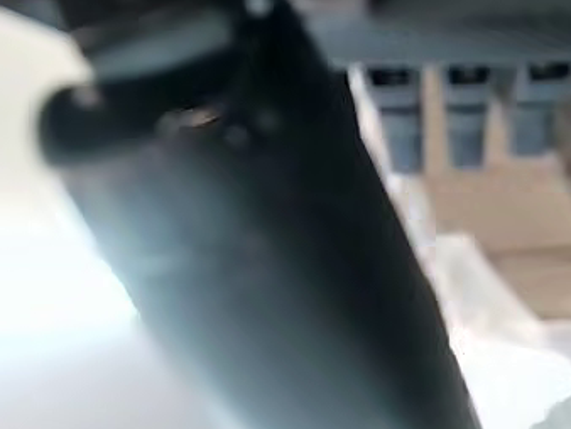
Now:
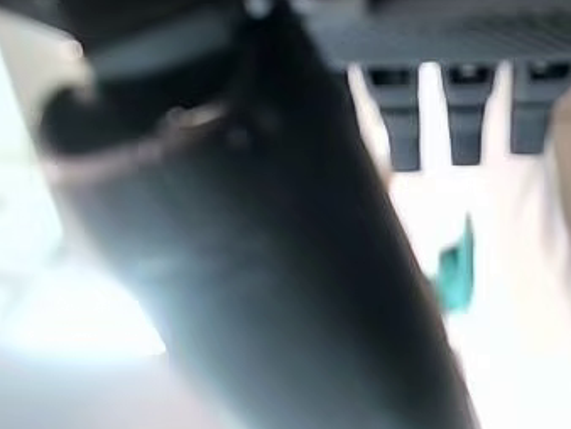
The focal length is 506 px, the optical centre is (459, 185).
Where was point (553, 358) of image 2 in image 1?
hidden
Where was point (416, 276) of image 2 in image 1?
on the gripper
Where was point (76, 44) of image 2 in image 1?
on the gripper
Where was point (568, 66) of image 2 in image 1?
on the gripper
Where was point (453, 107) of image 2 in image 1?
on the gripper
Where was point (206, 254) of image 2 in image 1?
on the gripper
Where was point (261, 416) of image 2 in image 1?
on the gripper
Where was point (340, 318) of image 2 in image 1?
on the gripper
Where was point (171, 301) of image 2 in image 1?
on the gripper
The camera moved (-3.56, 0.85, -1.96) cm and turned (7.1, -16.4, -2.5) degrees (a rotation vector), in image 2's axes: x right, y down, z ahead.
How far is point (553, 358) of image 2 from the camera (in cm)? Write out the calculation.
In image 1: hidden, so can't triangulate
Estimated depth ≈ 72.3 cm
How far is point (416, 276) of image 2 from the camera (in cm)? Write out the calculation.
In image 1: it moves with the camera, so can't triangulate
Estimated depth ≈ 7.2 cm
